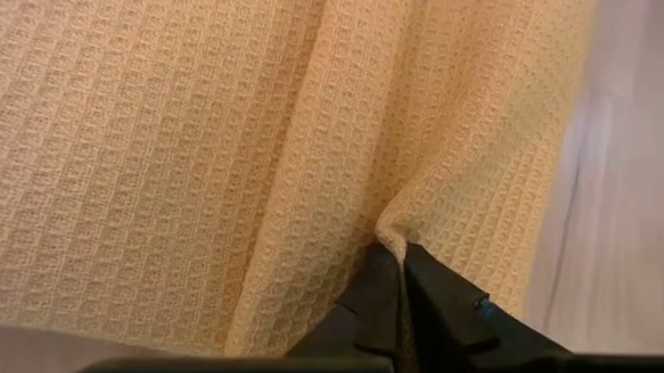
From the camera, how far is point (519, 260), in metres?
0.116 metres
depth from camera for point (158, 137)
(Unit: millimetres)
95 millimetres
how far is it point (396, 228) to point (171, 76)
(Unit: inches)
2.5 inches
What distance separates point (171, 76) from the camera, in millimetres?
96 millimetres
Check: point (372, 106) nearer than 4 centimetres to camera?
no
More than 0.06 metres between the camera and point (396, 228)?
yes
